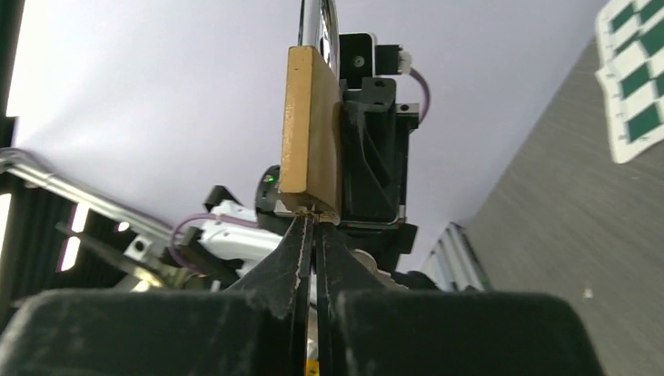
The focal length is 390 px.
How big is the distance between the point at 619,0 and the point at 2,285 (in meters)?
3.546

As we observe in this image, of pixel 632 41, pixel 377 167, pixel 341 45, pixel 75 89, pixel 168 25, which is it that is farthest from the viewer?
pixel 75 89

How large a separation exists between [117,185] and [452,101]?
71.5 centimetres

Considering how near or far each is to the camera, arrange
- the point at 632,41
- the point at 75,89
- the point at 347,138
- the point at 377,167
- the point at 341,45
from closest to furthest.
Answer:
the point at 347,138, the point at 377,167, the point at 341,45, the point at 632,41, the point at 75,89

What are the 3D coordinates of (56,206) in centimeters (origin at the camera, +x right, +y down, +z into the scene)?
(-211.3, 14.3, 294.2)

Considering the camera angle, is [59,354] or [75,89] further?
[75,89]

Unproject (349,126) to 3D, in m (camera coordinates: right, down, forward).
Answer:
(0.007, -0.026, 0.169)

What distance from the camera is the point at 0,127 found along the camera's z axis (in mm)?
2186

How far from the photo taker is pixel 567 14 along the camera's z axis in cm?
65.2

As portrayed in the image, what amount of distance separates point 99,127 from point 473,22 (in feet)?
2.474

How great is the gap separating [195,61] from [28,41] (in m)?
0.344

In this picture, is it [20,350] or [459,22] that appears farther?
[459,22]

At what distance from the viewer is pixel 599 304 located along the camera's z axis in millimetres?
377

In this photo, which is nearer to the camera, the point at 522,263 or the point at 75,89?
the point at 522,263

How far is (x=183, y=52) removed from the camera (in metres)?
0.731

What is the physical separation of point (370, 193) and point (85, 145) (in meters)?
0.827

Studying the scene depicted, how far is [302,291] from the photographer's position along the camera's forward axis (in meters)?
0.081

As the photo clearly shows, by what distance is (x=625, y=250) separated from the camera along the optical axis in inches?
14.80

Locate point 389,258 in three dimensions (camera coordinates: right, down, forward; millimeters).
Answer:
(50, 62, 351)

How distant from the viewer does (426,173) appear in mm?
770

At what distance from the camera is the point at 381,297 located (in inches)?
1.36

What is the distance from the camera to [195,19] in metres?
0.708

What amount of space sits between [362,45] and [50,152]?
0.833 meters
